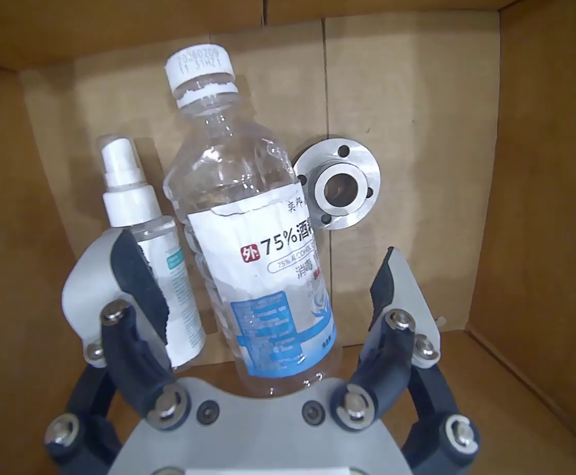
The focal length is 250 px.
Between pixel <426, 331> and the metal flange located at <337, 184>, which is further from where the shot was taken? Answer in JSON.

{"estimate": "metal flange located at <337, 184>"}

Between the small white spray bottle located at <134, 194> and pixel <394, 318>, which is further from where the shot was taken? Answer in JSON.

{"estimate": "small white spray bottle located at <134, 194>"}

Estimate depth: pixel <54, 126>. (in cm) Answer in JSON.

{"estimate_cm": 15.9}

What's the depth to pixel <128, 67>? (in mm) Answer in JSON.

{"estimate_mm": 157}

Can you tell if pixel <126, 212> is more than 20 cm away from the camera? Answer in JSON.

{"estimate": false}

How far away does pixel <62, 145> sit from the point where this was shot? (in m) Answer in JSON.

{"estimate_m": 0.163}

